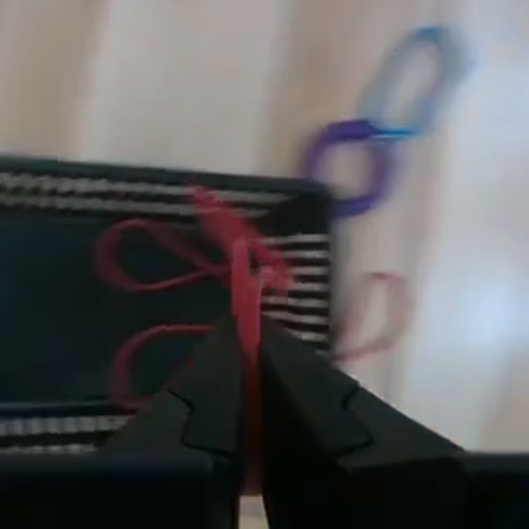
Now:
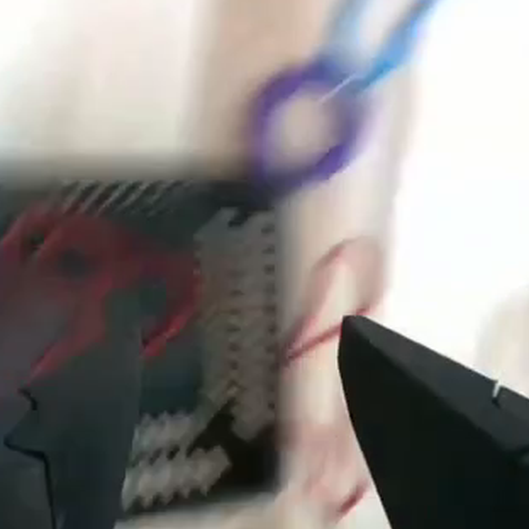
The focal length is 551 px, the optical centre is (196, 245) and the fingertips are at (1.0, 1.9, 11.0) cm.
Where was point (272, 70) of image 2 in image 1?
[321, 128]
